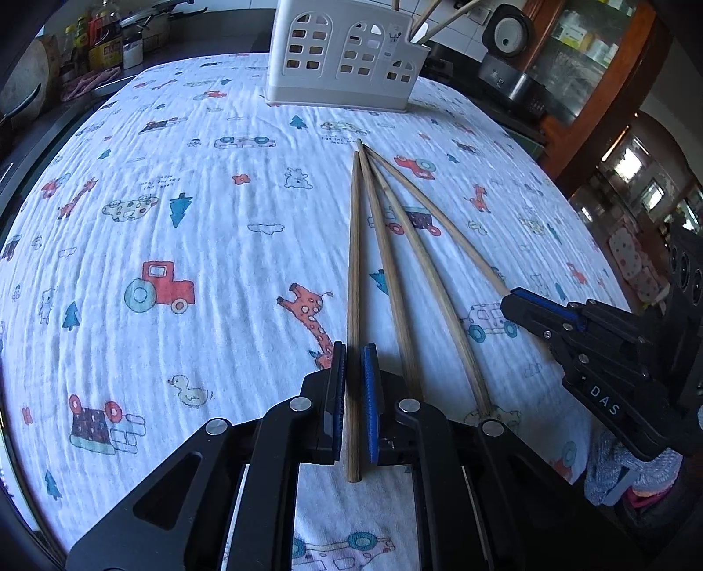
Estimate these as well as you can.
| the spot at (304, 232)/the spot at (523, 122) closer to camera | The spot at (304, 232) |
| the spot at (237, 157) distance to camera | 19 centimeters |
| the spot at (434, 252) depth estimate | 18 centimeters |
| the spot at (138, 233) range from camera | 13 centimeters |
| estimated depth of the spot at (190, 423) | 9 centimeters |
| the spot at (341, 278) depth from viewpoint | 15 centimeters |
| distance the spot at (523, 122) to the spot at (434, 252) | 105 centimeters |
